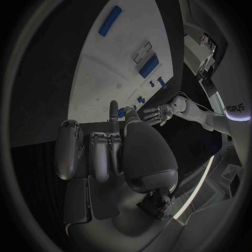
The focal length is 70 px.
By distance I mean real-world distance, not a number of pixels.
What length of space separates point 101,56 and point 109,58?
0.020 m

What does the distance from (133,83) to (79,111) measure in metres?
0.202

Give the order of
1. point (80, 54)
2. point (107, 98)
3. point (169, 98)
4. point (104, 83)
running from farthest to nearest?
point (169, 98)
point (107, 98)
point (104, 83)
point (80, 54)

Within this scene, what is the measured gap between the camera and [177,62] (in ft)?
0.735

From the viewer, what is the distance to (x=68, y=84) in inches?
5.00

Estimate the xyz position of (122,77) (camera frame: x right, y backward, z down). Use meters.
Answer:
(-0.004, -0.187, -0.113)

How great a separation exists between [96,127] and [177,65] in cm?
48.8

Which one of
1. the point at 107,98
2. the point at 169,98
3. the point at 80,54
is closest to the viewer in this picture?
the point at 80,54

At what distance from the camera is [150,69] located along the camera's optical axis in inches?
6.69

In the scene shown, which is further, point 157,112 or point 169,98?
point 169,98

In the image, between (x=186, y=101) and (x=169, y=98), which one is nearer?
(x=186, y=101)

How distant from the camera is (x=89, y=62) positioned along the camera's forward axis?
10.7cm

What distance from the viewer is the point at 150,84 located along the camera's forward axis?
0.901ft

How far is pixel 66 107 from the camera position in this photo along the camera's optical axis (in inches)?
6.63

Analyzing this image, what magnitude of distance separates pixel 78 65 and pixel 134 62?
145mm

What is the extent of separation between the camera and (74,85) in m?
0.126

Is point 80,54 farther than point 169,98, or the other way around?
point 169,98

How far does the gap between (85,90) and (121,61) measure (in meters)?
0.108

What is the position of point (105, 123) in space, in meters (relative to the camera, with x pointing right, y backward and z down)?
(-0.102, -0.380, -0.009)

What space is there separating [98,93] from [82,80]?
0.061m

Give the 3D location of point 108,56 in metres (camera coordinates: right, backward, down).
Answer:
(-0.036, -0.128, -0.124)

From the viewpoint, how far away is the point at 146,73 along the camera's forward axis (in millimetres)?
179

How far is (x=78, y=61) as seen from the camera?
103mm
